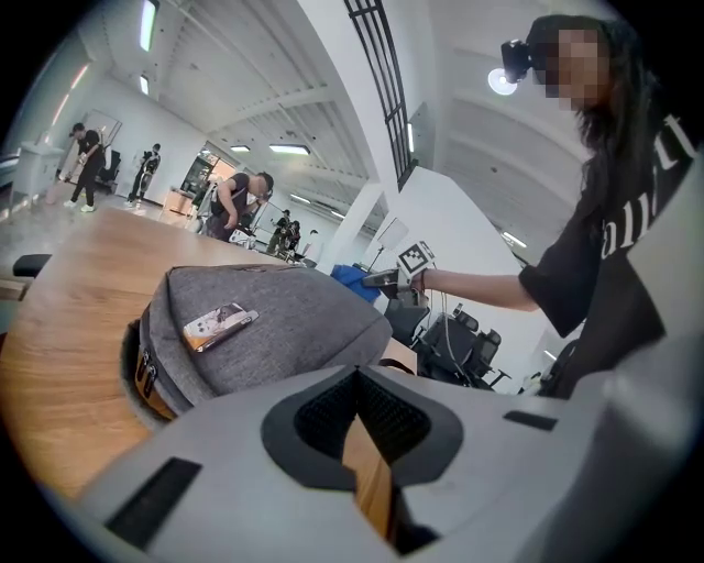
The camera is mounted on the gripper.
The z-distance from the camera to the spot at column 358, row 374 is 0.1 metres.
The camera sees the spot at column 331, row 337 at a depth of 0.2 metres.
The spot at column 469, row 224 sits 2.6 metres from the camera.
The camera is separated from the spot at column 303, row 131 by 2.2 metres.
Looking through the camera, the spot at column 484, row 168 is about 3.1 metres away.
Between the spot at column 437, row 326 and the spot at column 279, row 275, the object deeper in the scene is the spot at column 437, row 326.
